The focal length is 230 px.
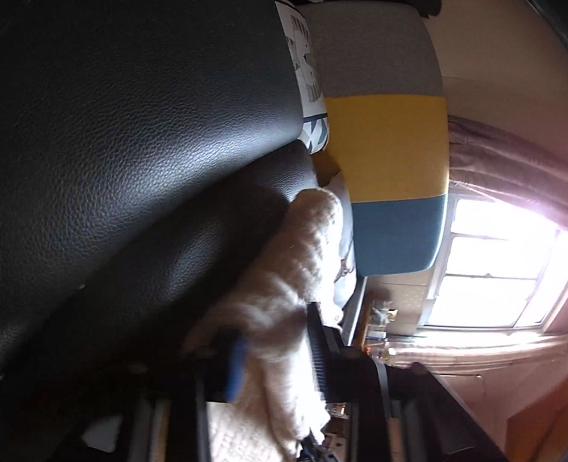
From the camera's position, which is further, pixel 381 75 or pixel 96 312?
pixel 381 75

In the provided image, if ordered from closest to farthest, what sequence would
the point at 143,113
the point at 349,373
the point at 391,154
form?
the point at 349,373
the point at 143,113
the point at 391,154

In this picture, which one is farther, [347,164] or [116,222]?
[347,164]

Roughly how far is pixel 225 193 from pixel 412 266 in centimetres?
99.7

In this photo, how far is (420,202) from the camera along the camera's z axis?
75.5cm

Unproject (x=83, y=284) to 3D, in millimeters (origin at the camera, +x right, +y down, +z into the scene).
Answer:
(-84, 21, 67)

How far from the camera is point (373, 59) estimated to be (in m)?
0.542

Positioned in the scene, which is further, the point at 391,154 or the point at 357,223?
the point at 357,223

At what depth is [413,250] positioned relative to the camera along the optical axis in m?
0.868

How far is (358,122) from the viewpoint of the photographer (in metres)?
0.664

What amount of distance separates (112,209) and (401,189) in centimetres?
84.1

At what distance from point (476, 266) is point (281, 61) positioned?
5.062 ft

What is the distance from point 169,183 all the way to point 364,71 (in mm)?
740

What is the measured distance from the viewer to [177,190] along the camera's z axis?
11.5 centimetres

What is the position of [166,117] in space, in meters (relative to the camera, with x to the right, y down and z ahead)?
(-0.062, -0.062, 0.101)

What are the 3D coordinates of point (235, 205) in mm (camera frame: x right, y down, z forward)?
(-34, -18, 161)

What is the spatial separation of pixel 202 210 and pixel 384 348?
4.892 ft

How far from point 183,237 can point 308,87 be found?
0.506 meters

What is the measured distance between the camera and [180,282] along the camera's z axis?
0.376 feet

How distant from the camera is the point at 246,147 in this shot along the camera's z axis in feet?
0.557

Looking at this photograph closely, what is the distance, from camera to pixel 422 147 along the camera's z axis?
2.146 feet

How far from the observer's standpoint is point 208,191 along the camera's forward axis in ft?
0.452

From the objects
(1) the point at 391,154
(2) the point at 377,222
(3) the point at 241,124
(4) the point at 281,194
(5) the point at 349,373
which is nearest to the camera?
(5) the point at 349,373
